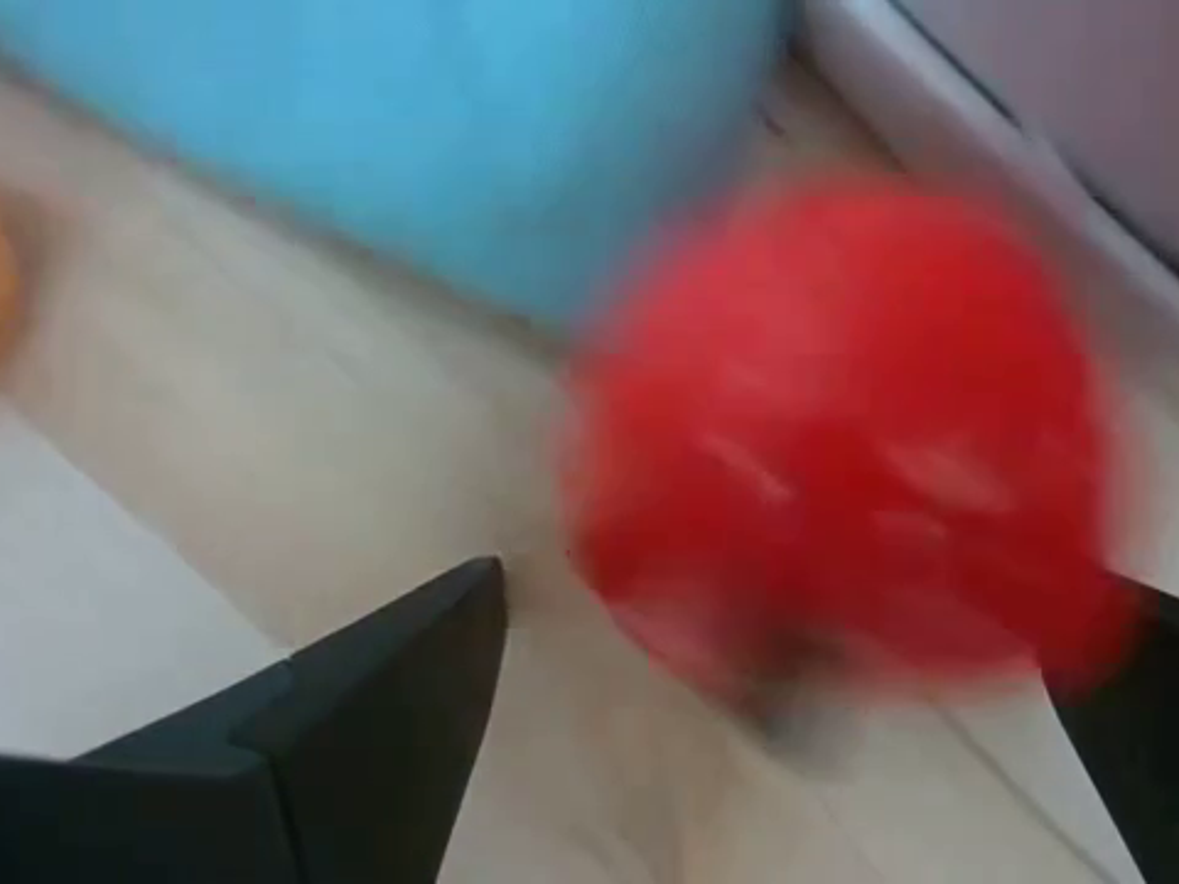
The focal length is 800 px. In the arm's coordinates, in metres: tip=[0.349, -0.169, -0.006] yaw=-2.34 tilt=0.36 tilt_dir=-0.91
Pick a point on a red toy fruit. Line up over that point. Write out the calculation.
Red toy fruit: pixel (838, 453)
Spot straight below the gripper: (767, 581)
Gap right in the image ≈ 0.001 m
Gap up in the image ≈ 0.018 m
Image right, in the arm's axes = (cos(yaw), sin(yaw)) = (cos(-2.34), sin(-2.34)) = (-0.696, -0.718)
Image up, in the arm's axes = (-sin(yaw), cos(yaw)) = (0.718, -0.696)
Move = gap right × image right + gap up × image up = 0.001 × (-0.696, -0.718) + 0.018 × (0.718, -0.696) = (0.012, -0.013) m
Target = tip + move = (0.349, -0.169) + (0.012, -0.013) = (0.361, -0.182) m
Distance to move = √(0.012² + (-0.013)²) = 0.018 m
Lined up to begin with (within 0.02 m)? 0.018 < 0.02, so yes
